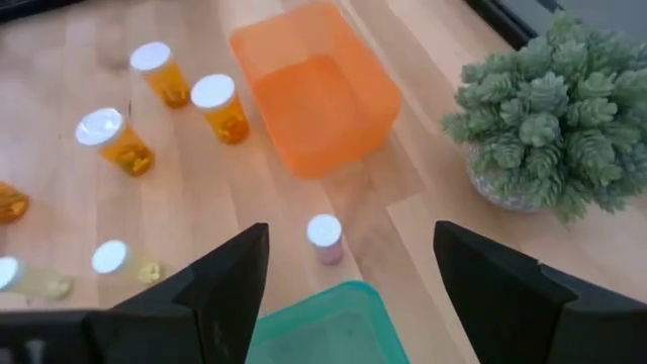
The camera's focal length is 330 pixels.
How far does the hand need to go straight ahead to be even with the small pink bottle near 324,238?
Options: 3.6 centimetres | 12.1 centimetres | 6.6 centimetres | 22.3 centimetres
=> 12.1 centimetres
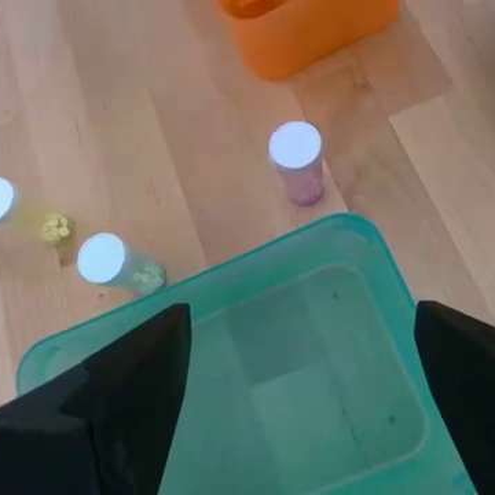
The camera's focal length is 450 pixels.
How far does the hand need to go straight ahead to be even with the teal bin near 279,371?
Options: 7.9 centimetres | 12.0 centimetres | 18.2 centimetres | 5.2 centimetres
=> 12.0 centimetres
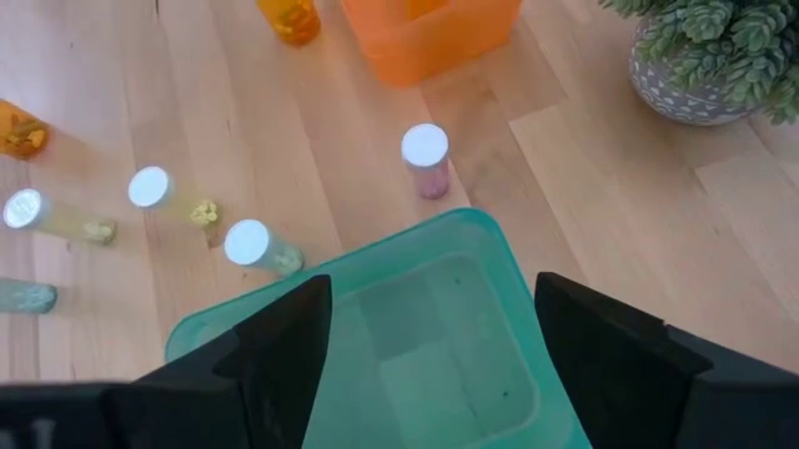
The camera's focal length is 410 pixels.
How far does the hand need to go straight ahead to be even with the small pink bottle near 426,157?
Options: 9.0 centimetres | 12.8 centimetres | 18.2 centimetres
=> 12.8 centimetres
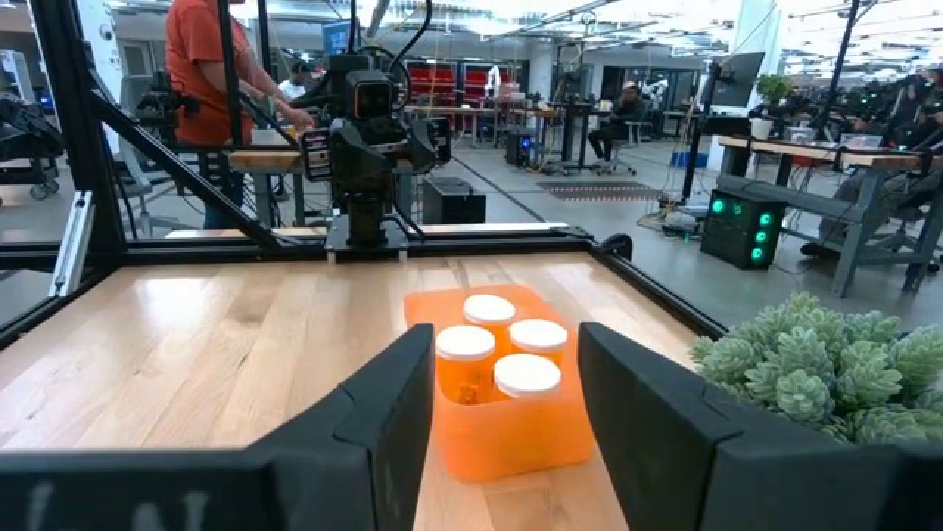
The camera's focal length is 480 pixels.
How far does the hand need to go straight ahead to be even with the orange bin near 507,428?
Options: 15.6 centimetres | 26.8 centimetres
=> 15.6 centimetres
